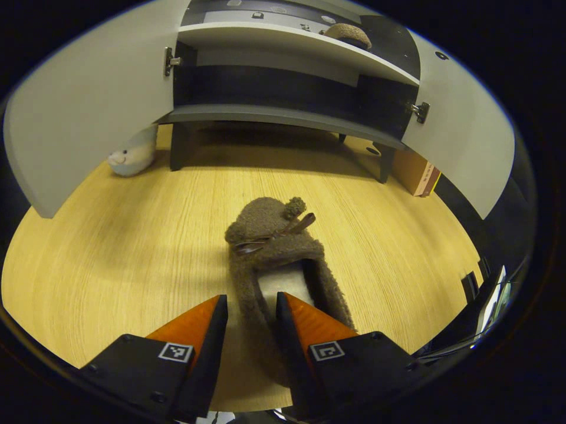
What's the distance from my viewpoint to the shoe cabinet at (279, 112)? 290 mm.
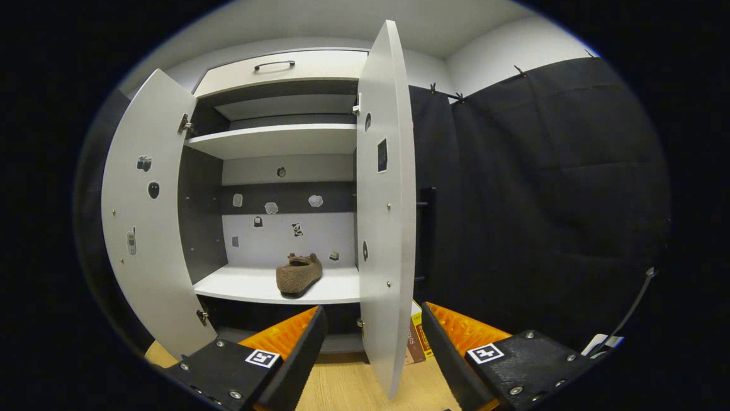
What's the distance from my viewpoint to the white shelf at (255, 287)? 474 mm.
